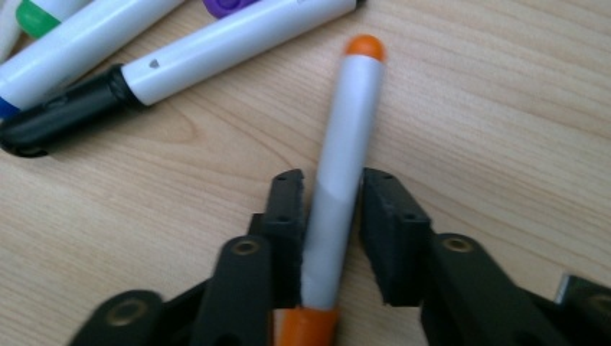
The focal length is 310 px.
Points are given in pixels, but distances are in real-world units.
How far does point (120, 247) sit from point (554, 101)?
0.166 metres

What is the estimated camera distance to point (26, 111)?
103 mm

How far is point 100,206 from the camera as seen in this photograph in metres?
0.114

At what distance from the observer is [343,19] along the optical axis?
117mm

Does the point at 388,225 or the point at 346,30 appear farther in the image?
the point at 346,30

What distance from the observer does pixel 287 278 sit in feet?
0.233

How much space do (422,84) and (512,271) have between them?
0.074 metres

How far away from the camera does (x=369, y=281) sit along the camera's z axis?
11.1cm

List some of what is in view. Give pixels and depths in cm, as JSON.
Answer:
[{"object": "orange marker", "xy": [345, 166], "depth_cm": 9.9}]

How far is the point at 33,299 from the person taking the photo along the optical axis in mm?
111

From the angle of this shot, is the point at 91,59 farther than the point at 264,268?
Yes

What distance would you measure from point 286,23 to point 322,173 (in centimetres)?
5.2

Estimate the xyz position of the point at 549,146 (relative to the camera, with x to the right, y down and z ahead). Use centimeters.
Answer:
(8.9, -1.0, 11.2)

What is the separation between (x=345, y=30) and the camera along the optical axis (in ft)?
0.383

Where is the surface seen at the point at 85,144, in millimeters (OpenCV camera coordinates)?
(-81, -10, 115)

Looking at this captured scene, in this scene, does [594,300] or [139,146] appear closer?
[594,300]

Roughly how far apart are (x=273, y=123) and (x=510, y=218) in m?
0.092

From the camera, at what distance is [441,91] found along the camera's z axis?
0.115 meters
